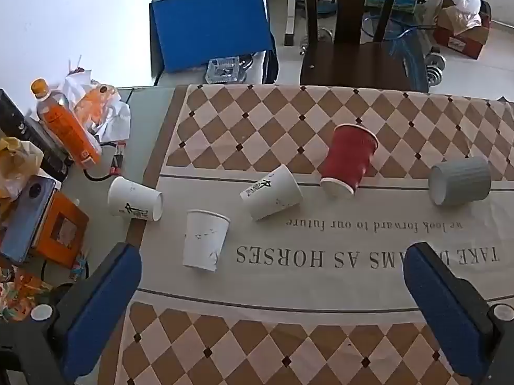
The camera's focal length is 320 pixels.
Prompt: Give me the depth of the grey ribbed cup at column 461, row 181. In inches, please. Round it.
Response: Around 19 in

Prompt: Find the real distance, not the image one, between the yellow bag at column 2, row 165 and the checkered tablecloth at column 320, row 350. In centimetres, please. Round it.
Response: Around 63 cm

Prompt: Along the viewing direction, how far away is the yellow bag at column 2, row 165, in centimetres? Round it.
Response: Around 43 cm

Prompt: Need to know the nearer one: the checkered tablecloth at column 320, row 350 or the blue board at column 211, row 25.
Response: The checkered tablecloth

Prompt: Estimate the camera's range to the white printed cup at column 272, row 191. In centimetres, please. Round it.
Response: Around 52 cm

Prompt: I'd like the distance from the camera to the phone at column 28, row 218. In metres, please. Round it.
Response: Around 0.42 m

